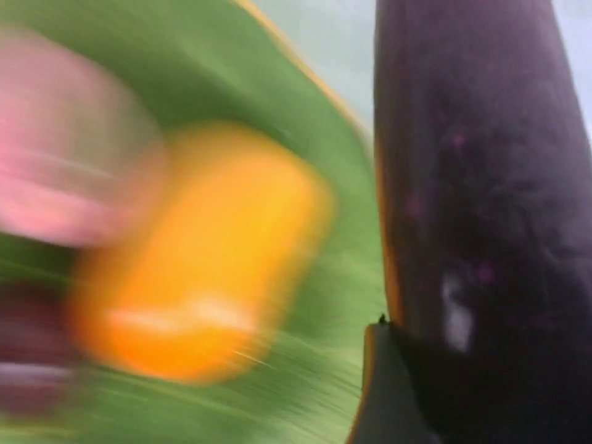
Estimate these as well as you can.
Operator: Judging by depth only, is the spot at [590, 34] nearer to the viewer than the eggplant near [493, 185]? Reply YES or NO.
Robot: NO
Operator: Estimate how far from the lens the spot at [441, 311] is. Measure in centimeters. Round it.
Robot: roughly 10 centimeters
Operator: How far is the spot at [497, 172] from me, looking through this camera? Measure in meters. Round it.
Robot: roughly 0.10 meters
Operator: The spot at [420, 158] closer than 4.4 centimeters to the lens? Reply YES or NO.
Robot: NO
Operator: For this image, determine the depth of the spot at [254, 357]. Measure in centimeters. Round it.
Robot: roughly 30 centimeters
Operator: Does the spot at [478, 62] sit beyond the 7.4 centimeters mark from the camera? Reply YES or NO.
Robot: YES
